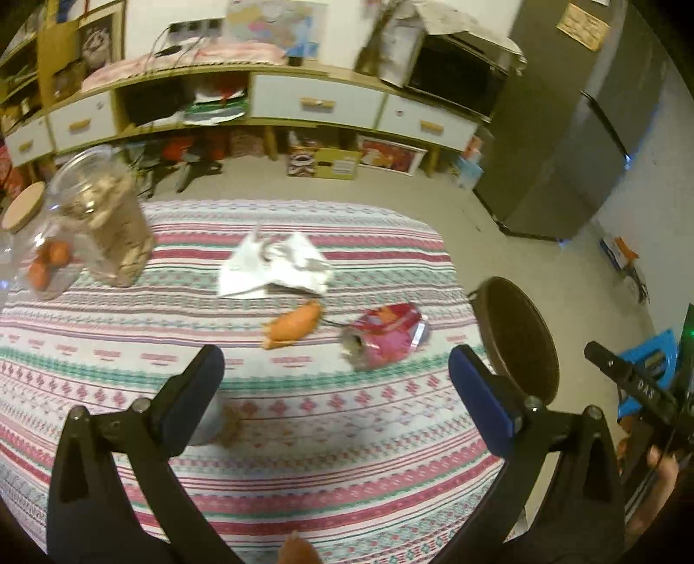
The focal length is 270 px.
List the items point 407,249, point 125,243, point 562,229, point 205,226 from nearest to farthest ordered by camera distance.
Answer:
point 125,243 → point 205,226 → point 407,249 → point 562,229

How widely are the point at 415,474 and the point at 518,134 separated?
130.6cm

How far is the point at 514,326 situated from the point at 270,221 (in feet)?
1.68

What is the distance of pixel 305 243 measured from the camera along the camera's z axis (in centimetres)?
28.0

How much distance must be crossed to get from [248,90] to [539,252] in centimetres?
151.6

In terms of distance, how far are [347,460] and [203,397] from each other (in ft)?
0.60

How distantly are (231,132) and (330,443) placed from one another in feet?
3.46

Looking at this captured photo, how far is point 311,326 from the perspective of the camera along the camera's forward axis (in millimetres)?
260

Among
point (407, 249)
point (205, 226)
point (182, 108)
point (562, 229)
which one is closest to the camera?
point (205, 226)

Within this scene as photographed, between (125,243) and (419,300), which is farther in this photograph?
(419,300)

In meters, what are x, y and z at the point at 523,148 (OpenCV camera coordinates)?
(0.837, -0.552, 0.869)

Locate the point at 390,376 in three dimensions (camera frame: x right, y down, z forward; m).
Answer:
(0.058, 0.109, 0.262)

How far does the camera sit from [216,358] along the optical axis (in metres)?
0.10

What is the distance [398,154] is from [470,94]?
43.1 cm

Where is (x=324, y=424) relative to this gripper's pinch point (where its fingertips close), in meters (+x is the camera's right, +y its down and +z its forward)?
(-0.010, 0.106, 0.090)

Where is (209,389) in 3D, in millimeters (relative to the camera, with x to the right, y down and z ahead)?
(-49, 45, 88)

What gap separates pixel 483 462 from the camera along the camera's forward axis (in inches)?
8.36

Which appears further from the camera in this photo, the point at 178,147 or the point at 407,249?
the point at 178,147

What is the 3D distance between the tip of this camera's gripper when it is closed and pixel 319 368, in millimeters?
138

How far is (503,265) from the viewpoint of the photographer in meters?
0.94

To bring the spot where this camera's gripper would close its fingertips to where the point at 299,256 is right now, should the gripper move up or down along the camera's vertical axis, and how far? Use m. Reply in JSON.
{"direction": "up", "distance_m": 0.051}

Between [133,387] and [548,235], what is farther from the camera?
[548,235]

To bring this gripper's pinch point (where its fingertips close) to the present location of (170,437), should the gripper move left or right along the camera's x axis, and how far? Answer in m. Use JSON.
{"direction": "left", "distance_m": 0.050}

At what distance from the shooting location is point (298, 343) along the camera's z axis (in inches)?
10.42

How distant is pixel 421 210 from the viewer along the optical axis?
1.01m

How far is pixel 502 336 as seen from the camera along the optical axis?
0.49m

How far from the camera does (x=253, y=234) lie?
0.905 feet
